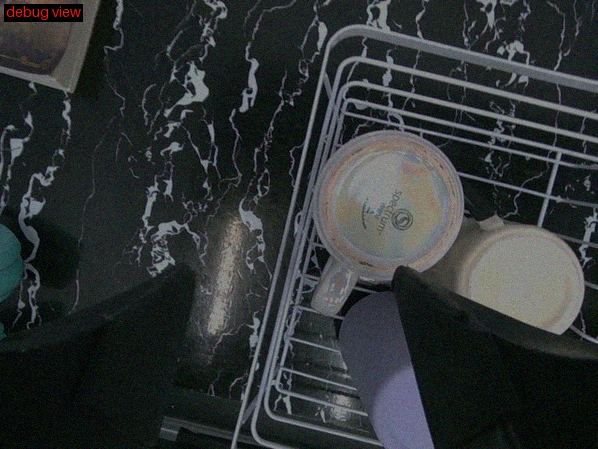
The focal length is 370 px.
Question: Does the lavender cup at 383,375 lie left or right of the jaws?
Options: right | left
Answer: right

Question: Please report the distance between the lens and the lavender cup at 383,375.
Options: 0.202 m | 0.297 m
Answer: 0.202 m

